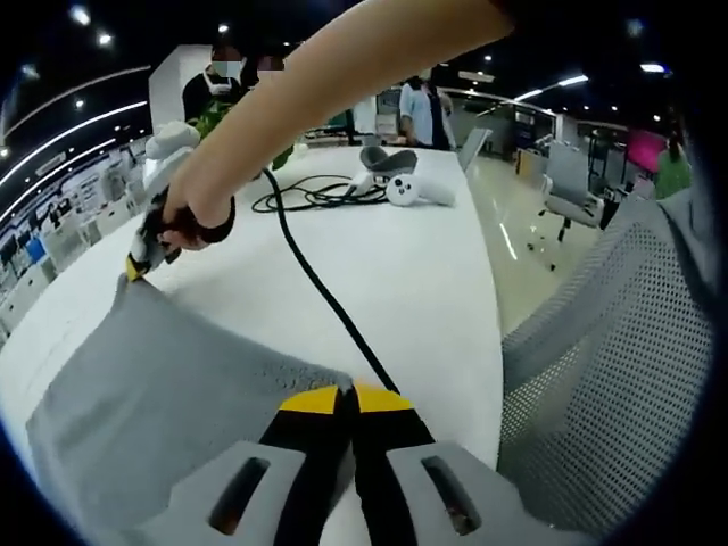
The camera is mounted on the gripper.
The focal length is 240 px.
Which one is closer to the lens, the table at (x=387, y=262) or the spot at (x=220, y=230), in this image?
the spot at (x=220, y=230)
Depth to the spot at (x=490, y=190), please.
about 324.8 cm
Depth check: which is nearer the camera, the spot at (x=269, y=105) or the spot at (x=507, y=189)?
the spot at (x=269, y=105)
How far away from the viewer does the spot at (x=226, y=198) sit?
about 16.7 cm
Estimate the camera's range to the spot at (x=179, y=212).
about 17.9 cm
